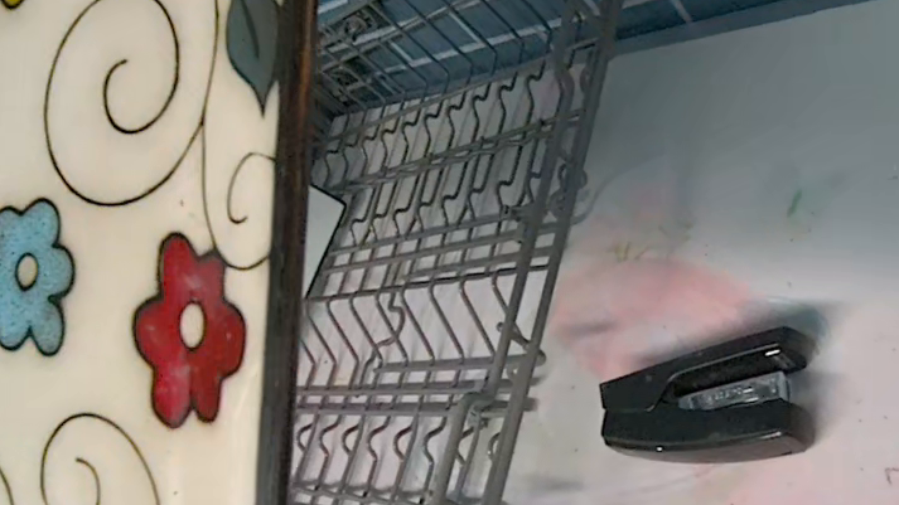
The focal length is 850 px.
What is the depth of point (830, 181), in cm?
42.6
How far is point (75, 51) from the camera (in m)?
0.191
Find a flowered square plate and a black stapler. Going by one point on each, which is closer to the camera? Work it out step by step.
Flowered square plate: at (18, 27), depth ≈ 19.7 cm
Black stapler: at (706, 409), depth ≈ 38.7 cm
Depths: 19.7 < 38.7
Answer: flowered square plate
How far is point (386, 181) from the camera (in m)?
0.692
